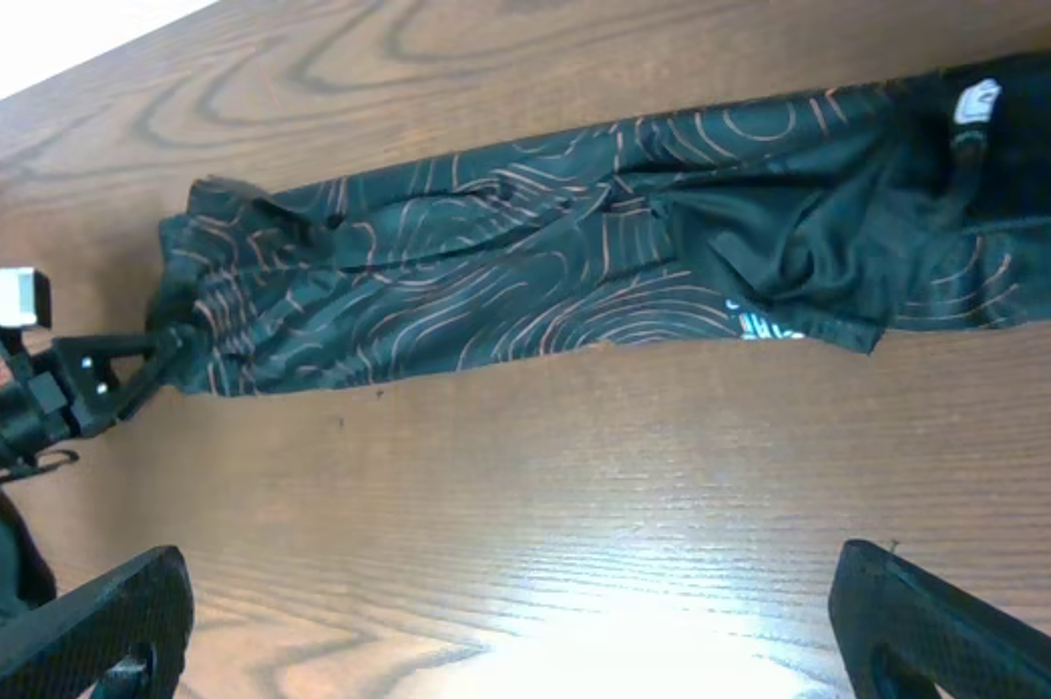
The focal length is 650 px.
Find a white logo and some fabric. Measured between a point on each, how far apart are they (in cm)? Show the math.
White logo: at (975, 109), depth: about 26.7 cm
Fabric: at (921, 203), depth: about 28.2 cm
Gap in the image plane: about 3.8 cm
Depth gap = 28.2 - 26.7 = 1.5 cm
Total distance = sqrt(gap in the image plane^2 + depth gap^2) = sqrt(3.8^2 + 1.5^2) = 4.1 cm
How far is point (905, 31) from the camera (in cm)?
33.4
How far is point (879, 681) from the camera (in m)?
0.084
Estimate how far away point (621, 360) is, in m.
0.380
